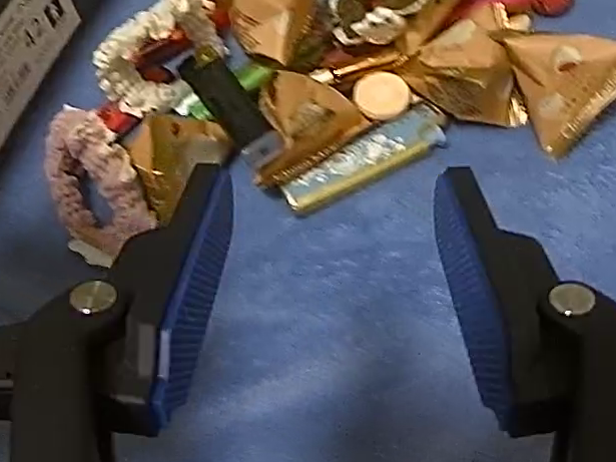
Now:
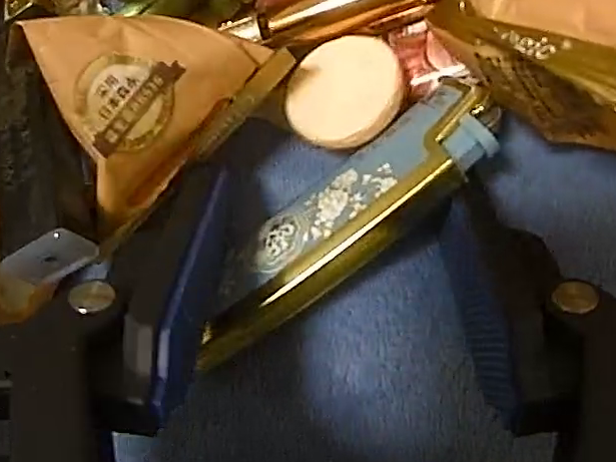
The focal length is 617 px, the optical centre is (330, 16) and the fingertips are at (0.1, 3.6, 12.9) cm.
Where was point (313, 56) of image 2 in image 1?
[358, 82]
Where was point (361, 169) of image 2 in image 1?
[386, 135]
